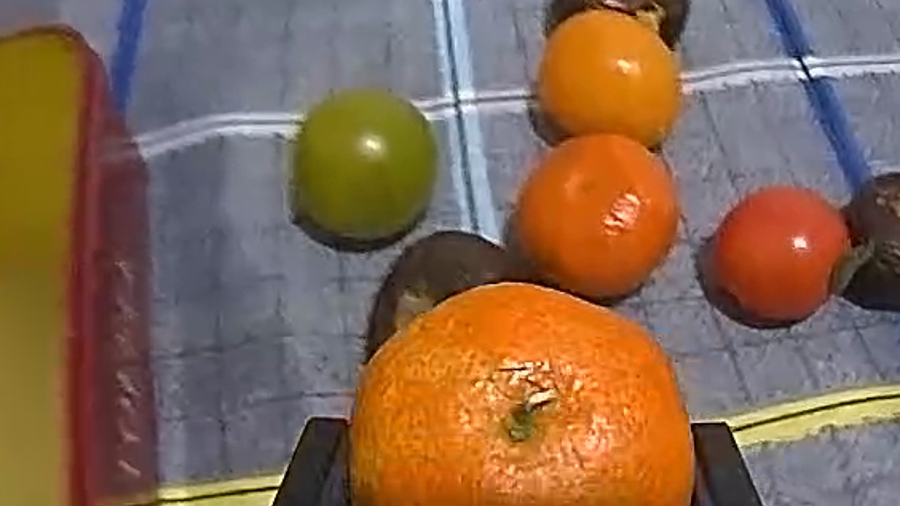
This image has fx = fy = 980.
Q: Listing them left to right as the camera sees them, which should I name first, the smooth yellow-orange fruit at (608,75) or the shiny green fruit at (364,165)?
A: The shiny green fruit
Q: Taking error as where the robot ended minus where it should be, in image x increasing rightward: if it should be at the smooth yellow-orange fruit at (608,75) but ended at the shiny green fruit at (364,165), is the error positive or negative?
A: Negative
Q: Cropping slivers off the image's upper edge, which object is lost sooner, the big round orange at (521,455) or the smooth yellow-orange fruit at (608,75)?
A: The smooth yellow-orange fruit
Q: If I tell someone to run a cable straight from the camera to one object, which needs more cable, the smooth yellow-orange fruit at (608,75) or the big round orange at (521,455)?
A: The smooth yellow-orange fruit
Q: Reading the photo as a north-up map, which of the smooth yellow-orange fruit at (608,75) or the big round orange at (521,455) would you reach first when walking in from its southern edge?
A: The big round orange
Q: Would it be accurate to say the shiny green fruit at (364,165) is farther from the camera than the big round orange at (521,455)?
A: Yes
